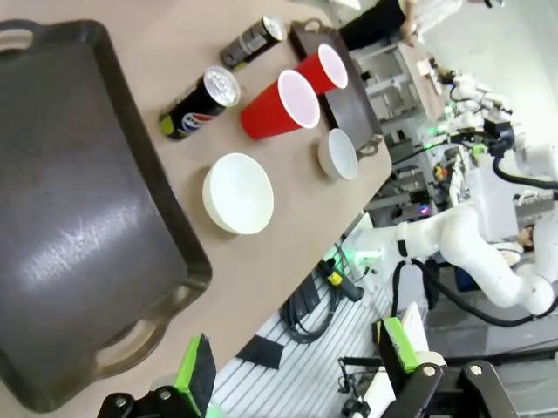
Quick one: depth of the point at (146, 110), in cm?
39.0 centimetres
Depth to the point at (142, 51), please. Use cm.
39.3 centimetres
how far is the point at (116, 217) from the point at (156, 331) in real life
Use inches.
5.7 inches
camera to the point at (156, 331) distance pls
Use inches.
13.7 inches
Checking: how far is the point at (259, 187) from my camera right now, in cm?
47.3 centimetres
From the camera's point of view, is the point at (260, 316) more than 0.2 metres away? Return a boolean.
True
